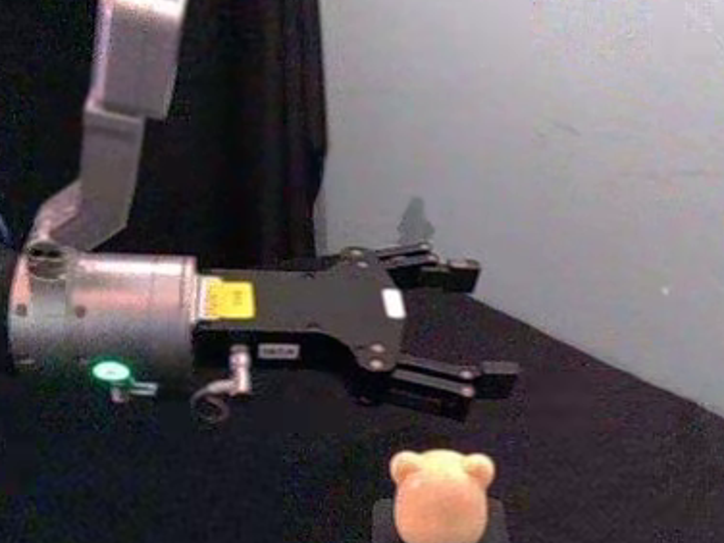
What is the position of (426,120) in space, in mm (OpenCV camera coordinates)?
(69, -160, 803)

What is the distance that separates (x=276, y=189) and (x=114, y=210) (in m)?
0.701

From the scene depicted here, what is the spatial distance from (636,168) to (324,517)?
350mm

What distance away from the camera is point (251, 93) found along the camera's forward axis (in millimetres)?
983

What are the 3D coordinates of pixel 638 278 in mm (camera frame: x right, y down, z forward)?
(219, 5, 590)

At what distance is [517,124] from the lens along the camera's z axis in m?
0.684

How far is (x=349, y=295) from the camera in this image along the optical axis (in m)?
0.371

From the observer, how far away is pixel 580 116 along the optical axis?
2.020 feet

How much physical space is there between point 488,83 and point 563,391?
0.304 meters

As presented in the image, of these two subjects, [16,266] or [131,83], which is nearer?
[131,83]

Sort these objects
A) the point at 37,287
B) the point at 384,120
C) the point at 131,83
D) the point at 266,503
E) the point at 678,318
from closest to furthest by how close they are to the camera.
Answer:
the point at 131,83 < the point at 37,287 < the point at 266,503 < the point at 678,318 < the point at 384,120

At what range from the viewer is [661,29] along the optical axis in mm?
537

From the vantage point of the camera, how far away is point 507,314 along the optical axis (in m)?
0.730

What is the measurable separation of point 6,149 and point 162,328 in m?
0.680

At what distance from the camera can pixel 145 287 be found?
341 mm

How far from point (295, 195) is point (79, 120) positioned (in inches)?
10.94

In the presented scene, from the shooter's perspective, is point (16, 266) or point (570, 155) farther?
point (570, 155)

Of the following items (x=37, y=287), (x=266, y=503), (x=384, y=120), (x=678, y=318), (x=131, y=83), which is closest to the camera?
(x=131, y=83)

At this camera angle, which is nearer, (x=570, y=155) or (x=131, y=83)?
(x=131, y=83)

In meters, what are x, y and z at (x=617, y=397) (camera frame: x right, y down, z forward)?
(0.194, 0.096, 0.564)

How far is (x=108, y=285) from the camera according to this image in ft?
1.105

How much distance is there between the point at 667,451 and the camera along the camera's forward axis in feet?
1.605

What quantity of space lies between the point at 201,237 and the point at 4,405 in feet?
1.648
